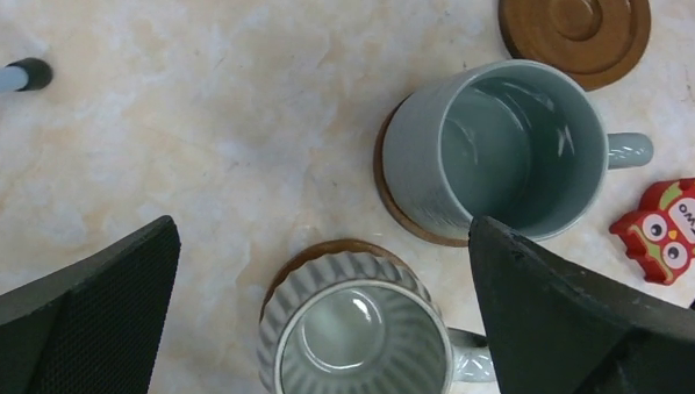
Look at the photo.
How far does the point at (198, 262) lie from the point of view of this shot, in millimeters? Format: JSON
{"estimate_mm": 315}
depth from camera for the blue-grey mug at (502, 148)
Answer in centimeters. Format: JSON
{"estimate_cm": 33.4}
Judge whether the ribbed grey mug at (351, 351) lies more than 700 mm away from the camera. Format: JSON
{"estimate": false}
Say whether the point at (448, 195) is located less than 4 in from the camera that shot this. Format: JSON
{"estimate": false}
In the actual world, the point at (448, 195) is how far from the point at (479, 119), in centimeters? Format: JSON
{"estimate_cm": 11.0}
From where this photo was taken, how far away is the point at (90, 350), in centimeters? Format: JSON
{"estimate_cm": 9.1}
